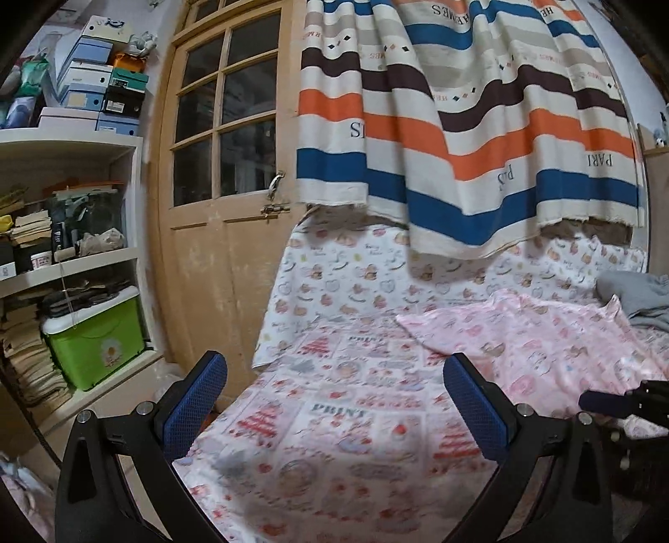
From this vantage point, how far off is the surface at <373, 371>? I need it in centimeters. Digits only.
29.1
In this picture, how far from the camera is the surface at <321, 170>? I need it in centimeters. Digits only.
47.6
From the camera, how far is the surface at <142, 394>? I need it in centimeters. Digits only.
74.7
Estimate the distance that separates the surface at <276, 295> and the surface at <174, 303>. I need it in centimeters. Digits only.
72.9
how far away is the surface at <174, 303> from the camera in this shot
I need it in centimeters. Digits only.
100.8
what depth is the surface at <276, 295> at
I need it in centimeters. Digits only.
58.6
